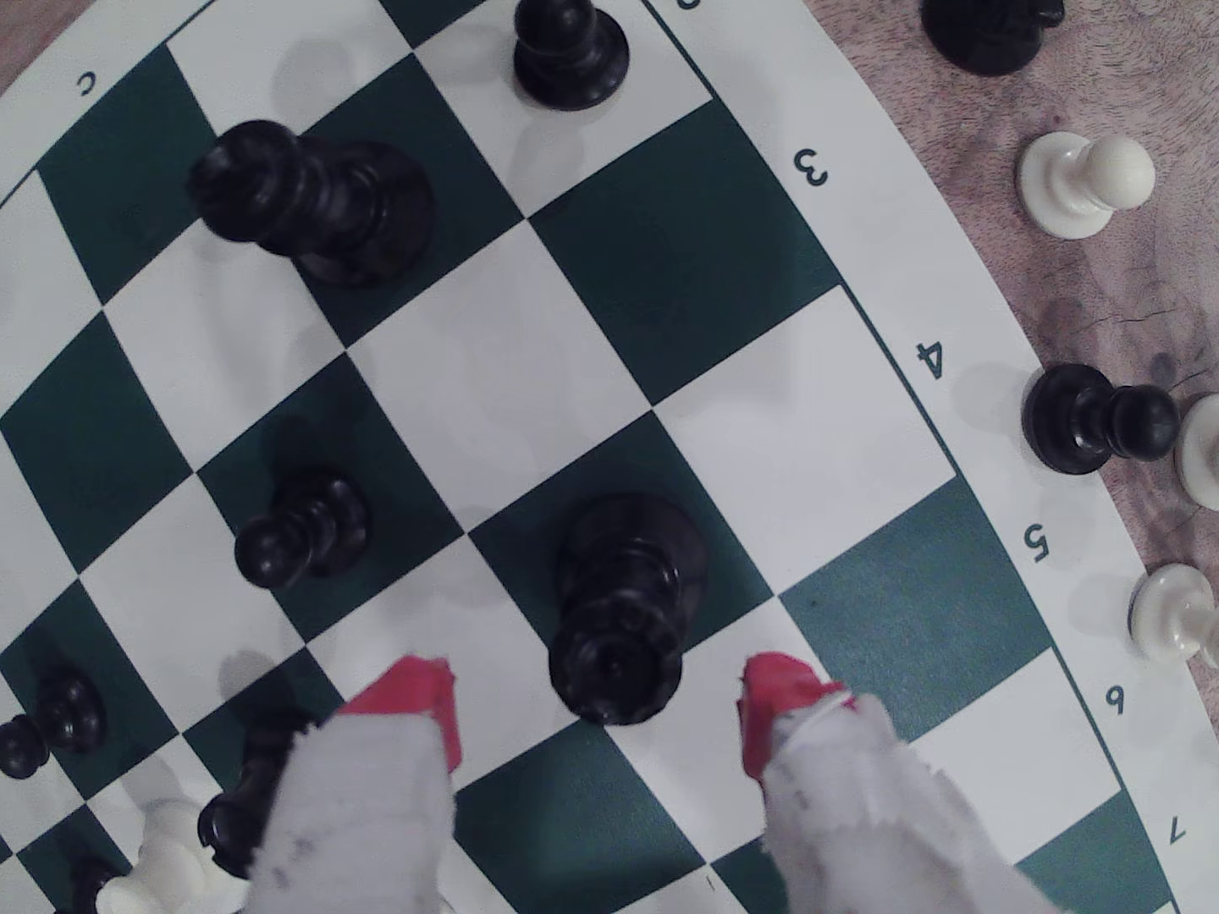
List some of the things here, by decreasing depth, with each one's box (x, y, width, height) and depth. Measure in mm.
1. black chess pawn: [234, 469, 136, 120], 162 mm
2. black chess pawn: [1023, 364, 157, 111], 157 mm
3. white chess pawn: [1018, 131, 138, 109], 151 mm
4. black chess pawn: [198, 708, 117, 170], 147 mm
5. black chess pawn: [549, 494, 159, 231], 143 mm
6. black chess pawn: [185, 120, 249, 168], 142 mm

